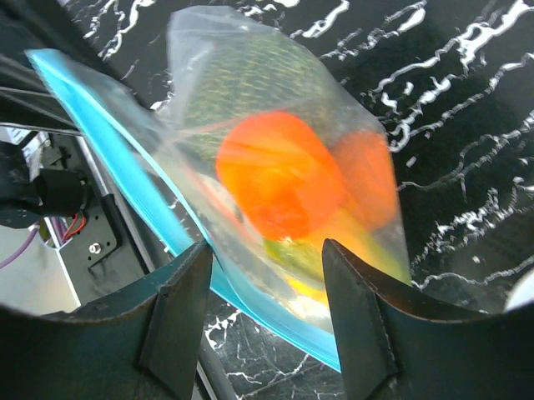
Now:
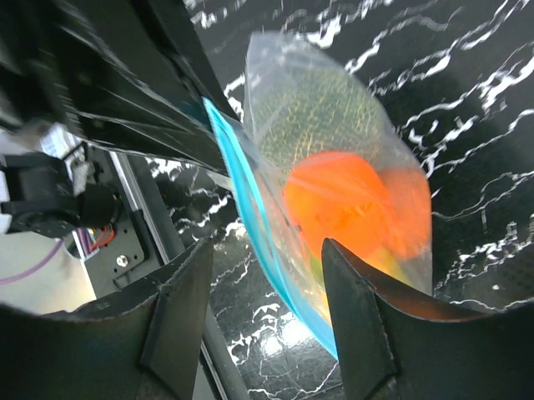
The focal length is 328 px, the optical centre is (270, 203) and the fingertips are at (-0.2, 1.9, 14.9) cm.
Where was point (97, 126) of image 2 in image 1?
out of view
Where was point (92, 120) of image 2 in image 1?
out of view
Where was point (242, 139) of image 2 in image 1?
[125, 105]
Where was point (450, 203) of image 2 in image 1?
[426, 171]
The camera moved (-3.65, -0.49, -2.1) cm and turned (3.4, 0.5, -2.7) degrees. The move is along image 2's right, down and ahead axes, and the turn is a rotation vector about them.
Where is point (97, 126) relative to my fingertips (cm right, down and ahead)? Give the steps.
In image 1: out of view, so can't triangulate
Depth ≈ 14.8 cm
Right of the camera = (x − centre x) × depth ÷ focal length = (97 − 270) × 14.8 ÷ 328 = -7.8 cm
Down from the camera = (y − centre y) × depth ÷ focal length = (126 − 203) × 14.8 ÷ 328 = -3.5 cm
From the fingertips = (right, down, depth) − fingertips = (-7.8, -3.5, 14.8) − (-0.2, 1.9, 14.9) = (-7.6, -5.4, -0.1) cm
Between the fingers? no
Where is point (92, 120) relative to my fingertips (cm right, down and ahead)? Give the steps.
In image 1: out of view, so can't triangulate
Depth ≈ 14.3 cm
Right of the camera ≈ -7.9 cm
Down from the camera ≈ -3.7 cm
From the fingertips = (right, down, depth) − fingertips = (-7.9, -3.7, 14.3) − (-0.2, 1.9, 14.9) = (-7.7, -5.6, -0.6) cm
Between the fingers? no
